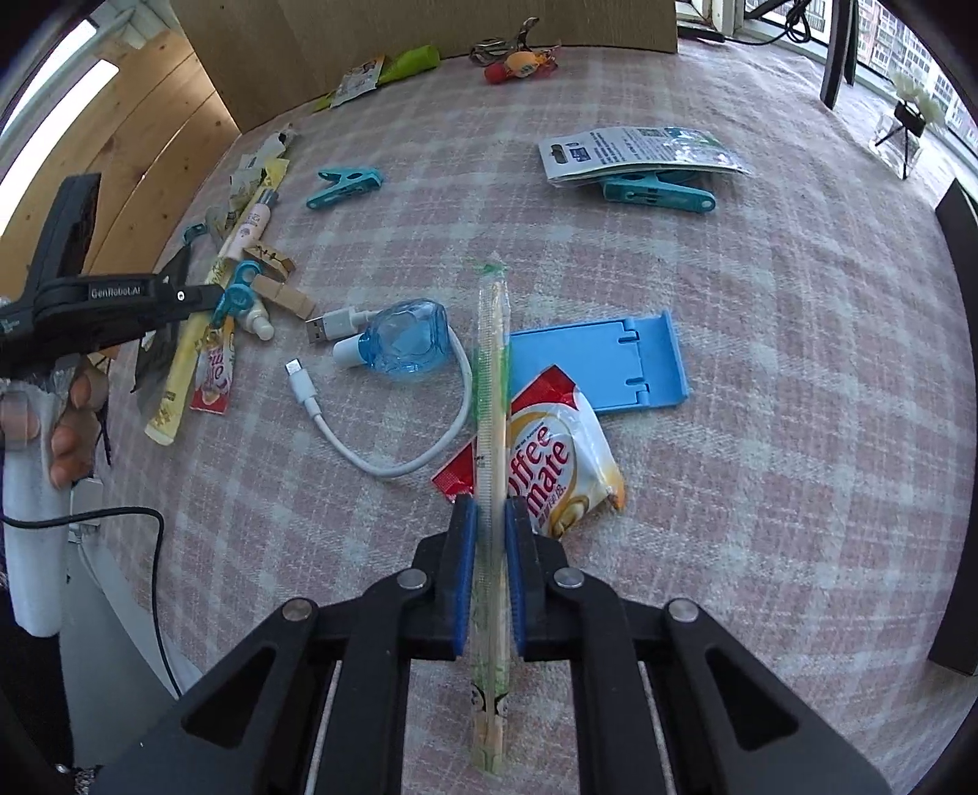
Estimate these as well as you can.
Give me the signed offset of the teal clip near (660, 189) from the camera along each of the axes x right, y down, z forward, in inches.
(3.1, -3.9, 5.4)
Determine the vector, in inches, from the camera's origin to the small blue bottle, with components along x right, y down, z forward.
(-1.3, -1.1, 5.8)
